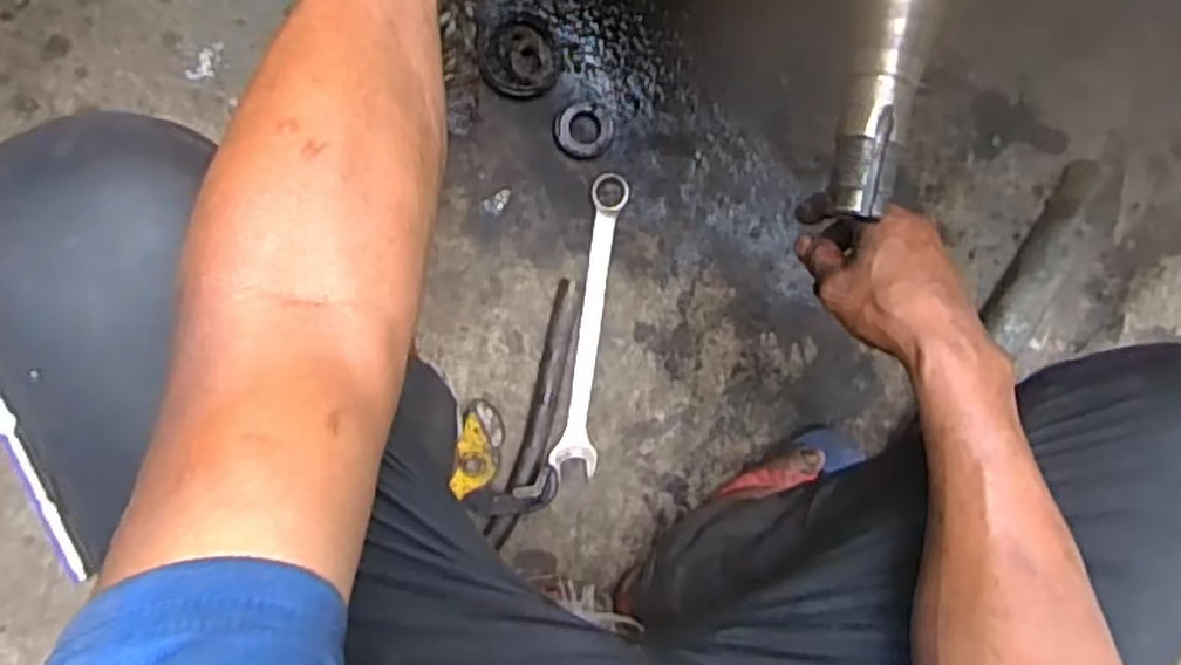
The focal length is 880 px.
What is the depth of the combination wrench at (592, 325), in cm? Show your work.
Edges: (608, 173), (560, 472)
Actual size parallel to the image plane ≈ 27.7 cm
Size in the image = √((608 - 560)² + (472 - 173)²) = 303 px
Depth = focal length × actual size / size in the image = 880 × 27.7 / 303 = 80.4 cm
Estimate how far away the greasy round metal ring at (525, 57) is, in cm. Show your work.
Edges: (523, 13), (523, 100)
Actual size parallel to the image plane ≈ 7.6 cm
Size in the image = 100 - 13 = 87 px
Depth = focal length × actual size / size in the image = 880 × 7.6 / 87 = 76.9 cm
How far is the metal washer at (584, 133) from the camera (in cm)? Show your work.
Edges: (552, 130), (613, 130)
Actual size parallel to the image plane ≈ 5.5 cm
Size in the image = 613 - 552 = 61 px
Depth = focal length × actual size / size in the image = 880 × 5.5 / 61 = 79.3 cm
